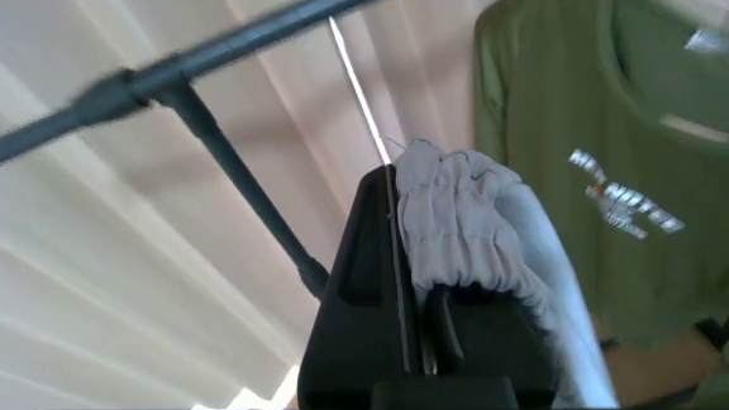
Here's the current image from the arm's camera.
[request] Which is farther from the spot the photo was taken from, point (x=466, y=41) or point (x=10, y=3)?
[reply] Point (x=466, y=41) is the more distant one.
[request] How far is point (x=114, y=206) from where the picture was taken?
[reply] Roughly 59.7cm from the viewpoint.
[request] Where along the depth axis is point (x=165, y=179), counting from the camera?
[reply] Looks like 57.3cm.
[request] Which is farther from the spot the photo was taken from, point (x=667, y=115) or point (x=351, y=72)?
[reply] I think point (x=351, y=72).
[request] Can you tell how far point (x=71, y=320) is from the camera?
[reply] It's 77.8cm away.
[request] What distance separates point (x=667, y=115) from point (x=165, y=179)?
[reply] Best guess: 57.7cm.
